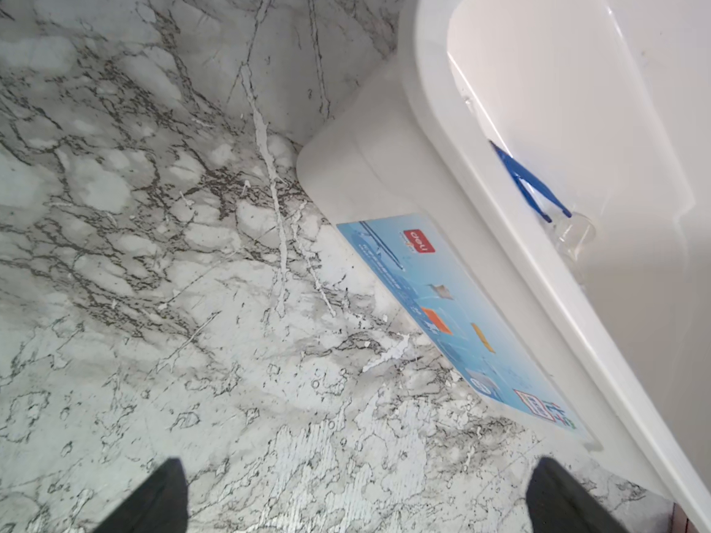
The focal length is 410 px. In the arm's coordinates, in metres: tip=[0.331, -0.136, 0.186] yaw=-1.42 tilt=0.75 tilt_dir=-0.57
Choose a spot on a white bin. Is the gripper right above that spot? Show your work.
White bin: pixel (387, 170)
Going straight down, the gripper lands at: (195, 359)
Error right in the picture ≈ 0.057 m
Error up in the picture ≈ 0.090 m
Picture right, in the arm's axes = (cos(yaw), sin(yaw)) = (cos(-1.42), sin(-1.42)) = (0.150, -0.989)
Picture up, in the arm's axes = (-sin(yaw), cos(yaw)) = (0.989, 0.150)
Move = error right · picture right + error up · picture up = 0.057 · (0.150, -0.989) + 0.090 · (0.989, 0.150) = (0.098, -0.043) m
New position = tip + move = (0.331, -0.136) + (0.098, -0.043) = (0.429, -0.179) m
Length of the move = √(0.098² + (-0.043)²) = 0.107 m
Lined up (within 0.02 m)? 0.107 ≥ 0.02, so no
